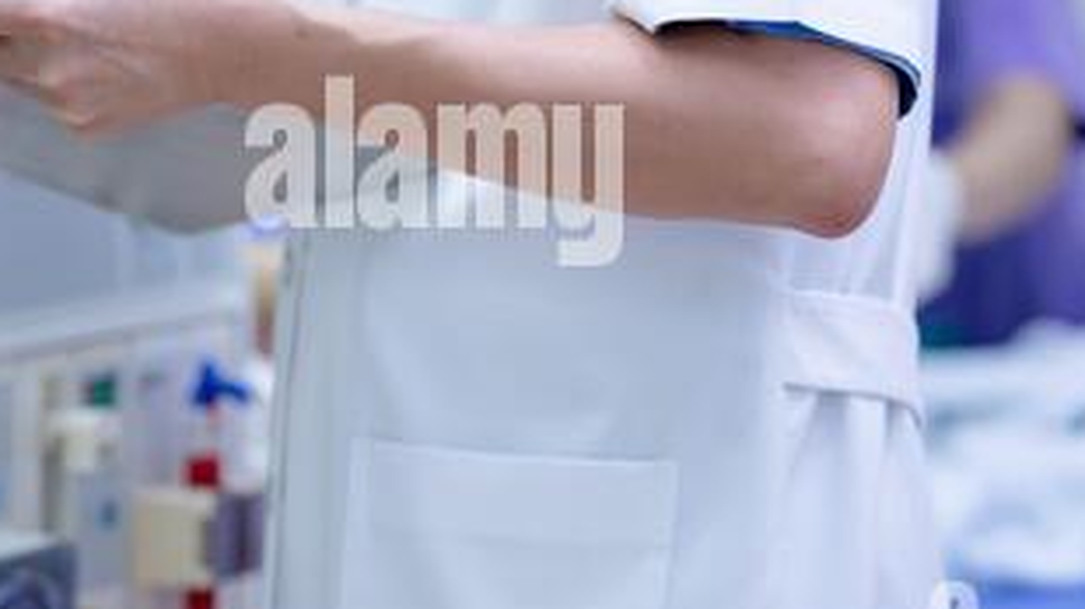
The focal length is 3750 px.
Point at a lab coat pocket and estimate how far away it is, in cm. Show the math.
Position in the image: (502, 575)
Edge pixels: (341, 586), (666, 572)
Apparent size = √((666 - 341)² + (586 - 572)²) = 325 px
Physical size ≈ 16.9 cm
Distance = focal length · physical size / apparent size = 3750 · 16.9 / 325 = 195.0 cm
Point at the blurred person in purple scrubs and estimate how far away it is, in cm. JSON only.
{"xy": [1020, 113], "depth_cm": 361.0}
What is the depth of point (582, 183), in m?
1.83
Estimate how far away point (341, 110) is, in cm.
183.4
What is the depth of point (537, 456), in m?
1.94
